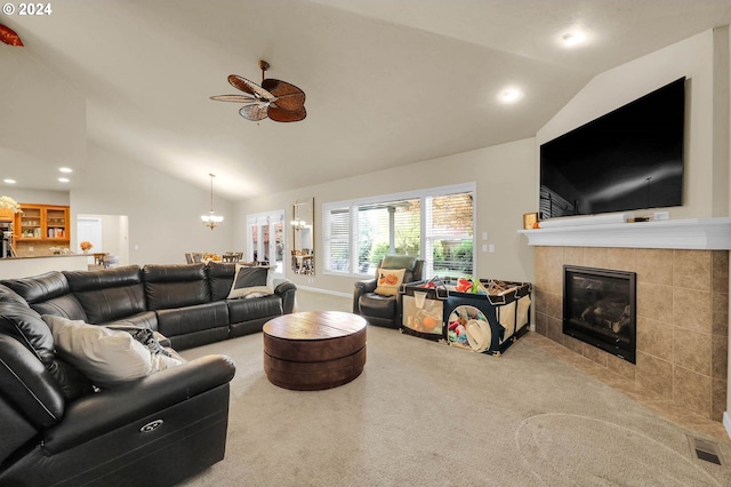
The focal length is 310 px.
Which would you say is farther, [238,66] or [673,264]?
[238,66]

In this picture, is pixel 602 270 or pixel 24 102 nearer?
pixel 602 270

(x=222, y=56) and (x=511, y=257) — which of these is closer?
(x=222, y=56)

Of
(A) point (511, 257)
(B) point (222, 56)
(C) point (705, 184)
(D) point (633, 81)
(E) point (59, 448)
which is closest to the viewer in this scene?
(E) point (59, 448)

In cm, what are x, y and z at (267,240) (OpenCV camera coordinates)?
(-306, -9, 955)

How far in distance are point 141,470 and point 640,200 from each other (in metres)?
3.95

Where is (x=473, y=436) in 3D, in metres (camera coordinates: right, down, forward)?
(0.69, 1.23, 1.96)

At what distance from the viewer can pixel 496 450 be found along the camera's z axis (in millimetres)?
1825

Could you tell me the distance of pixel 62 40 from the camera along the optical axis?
4.00 metres

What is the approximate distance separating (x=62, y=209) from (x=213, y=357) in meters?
9.92

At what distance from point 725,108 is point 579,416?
2.43 metres

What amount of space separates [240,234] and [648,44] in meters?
10.6

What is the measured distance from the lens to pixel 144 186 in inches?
359

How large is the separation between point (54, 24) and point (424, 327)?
19.2 feet

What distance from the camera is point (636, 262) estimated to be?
2727 millimetres

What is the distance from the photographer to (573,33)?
2.49 m

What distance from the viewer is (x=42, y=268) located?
4785 millimetres

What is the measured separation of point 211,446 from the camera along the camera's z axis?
1642 mm

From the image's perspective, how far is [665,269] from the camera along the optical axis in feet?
8.13

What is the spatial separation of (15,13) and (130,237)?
6.47 meters

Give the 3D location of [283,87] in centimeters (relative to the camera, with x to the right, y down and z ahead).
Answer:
(-77, -147, 288)

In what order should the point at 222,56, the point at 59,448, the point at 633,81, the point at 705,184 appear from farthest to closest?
the point at 222,56
the point at 633,81
the point at 705,184
the point at 59,448

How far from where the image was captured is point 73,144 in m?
5.35
